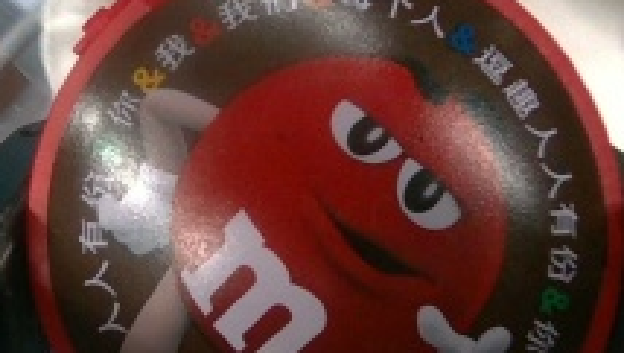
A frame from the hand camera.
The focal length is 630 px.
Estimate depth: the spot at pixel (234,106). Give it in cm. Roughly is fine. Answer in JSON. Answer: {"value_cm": 8}
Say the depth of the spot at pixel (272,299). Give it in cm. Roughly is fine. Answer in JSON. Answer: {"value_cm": 8}
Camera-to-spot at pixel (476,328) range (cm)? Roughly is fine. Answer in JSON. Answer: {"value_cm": 8}
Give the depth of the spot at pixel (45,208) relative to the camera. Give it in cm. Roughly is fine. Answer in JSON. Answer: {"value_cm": 7}
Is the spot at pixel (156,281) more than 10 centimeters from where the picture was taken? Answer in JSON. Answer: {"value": false}
